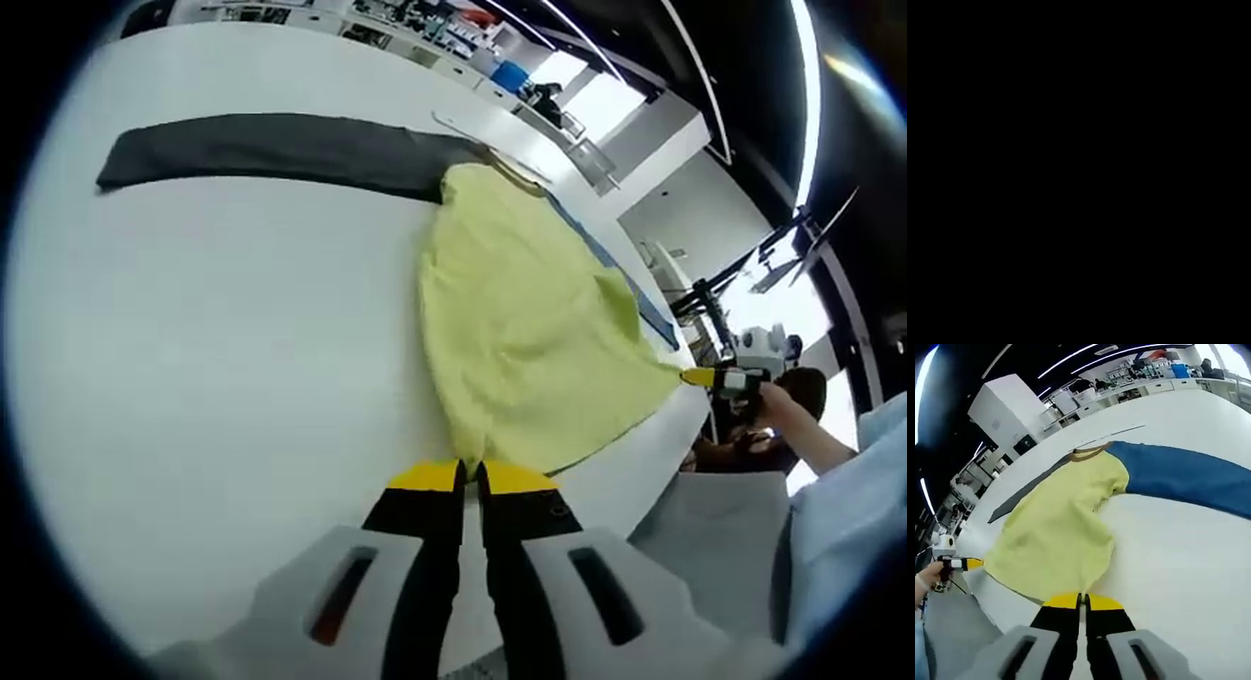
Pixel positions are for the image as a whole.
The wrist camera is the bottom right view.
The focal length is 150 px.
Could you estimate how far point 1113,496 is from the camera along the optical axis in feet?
0.752

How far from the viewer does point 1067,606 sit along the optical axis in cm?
7.9

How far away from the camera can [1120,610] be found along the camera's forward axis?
73mm

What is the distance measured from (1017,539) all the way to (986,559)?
0.147 metres

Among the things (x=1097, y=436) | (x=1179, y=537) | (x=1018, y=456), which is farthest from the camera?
(x=1018, y=456)

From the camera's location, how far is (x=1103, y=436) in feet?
1.432

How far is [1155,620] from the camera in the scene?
95 mm

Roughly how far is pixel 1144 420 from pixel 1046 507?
0.403 meters

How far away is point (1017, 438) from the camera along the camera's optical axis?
7.992 feet

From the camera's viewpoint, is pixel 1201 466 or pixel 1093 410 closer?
pixel 1201 466

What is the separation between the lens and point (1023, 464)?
3.059 ft

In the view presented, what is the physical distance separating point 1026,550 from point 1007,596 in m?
0.097

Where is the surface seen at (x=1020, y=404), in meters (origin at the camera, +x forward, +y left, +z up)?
(2.093, 1.176, 2.103)

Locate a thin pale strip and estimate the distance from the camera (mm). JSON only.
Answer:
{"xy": [1119, 430], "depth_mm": 409}

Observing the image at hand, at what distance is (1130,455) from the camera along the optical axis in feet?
0.900

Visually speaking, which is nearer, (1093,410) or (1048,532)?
(1048,532)

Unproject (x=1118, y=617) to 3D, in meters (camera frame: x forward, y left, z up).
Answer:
(0.067, -0.021, -0.059)

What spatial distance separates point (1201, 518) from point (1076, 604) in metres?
0.159

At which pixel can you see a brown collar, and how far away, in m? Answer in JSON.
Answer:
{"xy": [1087, 453], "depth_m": 0.393}

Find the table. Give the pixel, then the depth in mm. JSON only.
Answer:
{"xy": [1199, 576], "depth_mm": 97}
